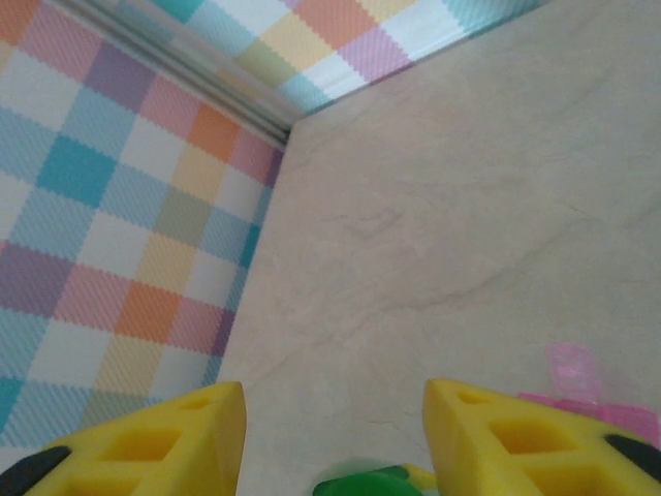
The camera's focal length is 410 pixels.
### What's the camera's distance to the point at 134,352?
65.6 cm

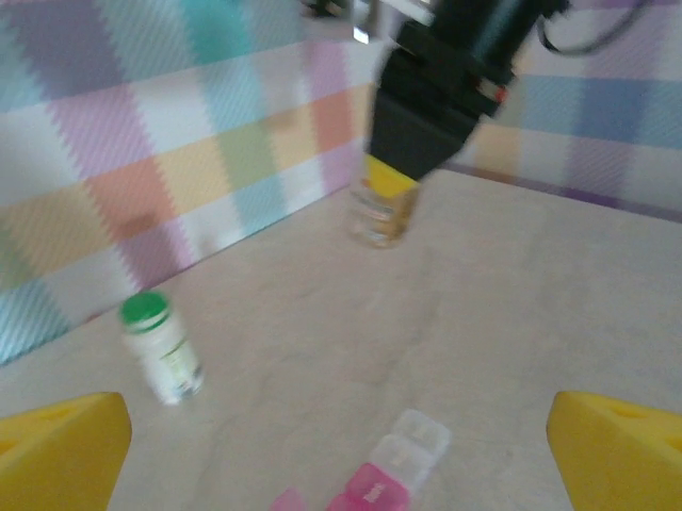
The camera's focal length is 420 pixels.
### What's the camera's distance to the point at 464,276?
51.4 cm

